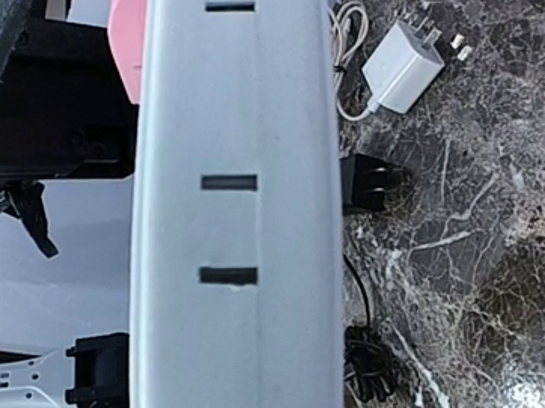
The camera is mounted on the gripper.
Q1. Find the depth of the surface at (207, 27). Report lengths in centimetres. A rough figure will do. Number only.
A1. 8

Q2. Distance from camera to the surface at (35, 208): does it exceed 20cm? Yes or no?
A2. yes

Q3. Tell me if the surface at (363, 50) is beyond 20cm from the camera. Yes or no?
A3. yes

